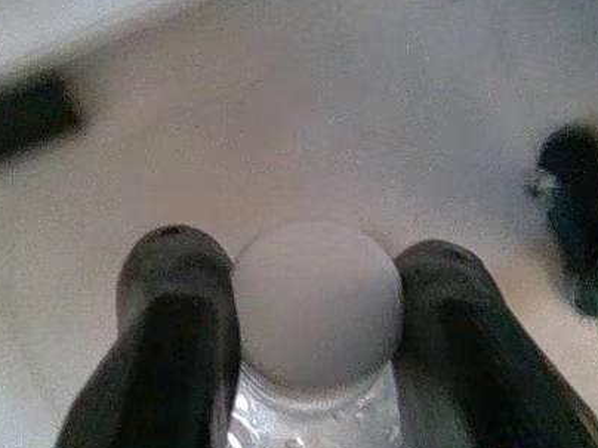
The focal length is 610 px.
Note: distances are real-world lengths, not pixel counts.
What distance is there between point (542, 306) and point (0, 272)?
0.575 meters

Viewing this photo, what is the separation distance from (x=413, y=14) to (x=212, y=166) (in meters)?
0.250

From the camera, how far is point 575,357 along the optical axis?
0.650 m

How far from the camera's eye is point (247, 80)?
24.13 inches

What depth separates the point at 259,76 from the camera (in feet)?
2.010

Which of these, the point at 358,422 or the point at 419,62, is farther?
the point at 419,62

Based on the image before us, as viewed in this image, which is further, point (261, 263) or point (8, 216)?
point (8, 216)

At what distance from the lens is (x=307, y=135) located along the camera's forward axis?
622 millimetres

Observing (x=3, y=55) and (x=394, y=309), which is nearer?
(x=394, y=309)

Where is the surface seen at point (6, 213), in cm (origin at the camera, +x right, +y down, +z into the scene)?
(-31.0, -1.1, 62.9)

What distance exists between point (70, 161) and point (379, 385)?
587mm

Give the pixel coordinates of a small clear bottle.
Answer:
(316,399)

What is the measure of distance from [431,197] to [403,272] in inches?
21.65

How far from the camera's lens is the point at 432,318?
7.9 cm

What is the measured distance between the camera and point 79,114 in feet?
2.005

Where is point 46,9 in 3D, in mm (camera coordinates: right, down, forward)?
(-222, -189, 528)

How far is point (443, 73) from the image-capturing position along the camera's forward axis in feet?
2.016

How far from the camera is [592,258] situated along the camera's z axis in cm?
59.1
